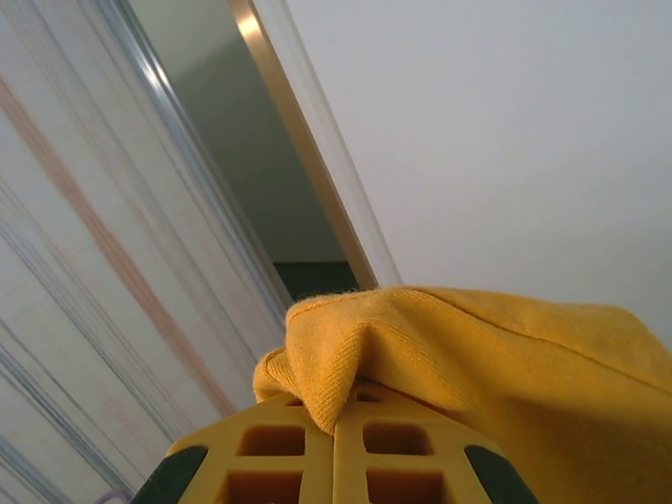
3D distance between pixel <523, 418> and pixel <131, 208>: 80.5 centimeters
depth reading for pixel <649, 198>: 50.9 centimeters
pixel <156, 355> → pixel <256, 198> length: 260.3 centimeters
pixel <523, 418> distance from viewpoint: 8.7 centimeters
excess range of pixel <256, 198> relative to pixel <463, 127>: 271.7 centimeters
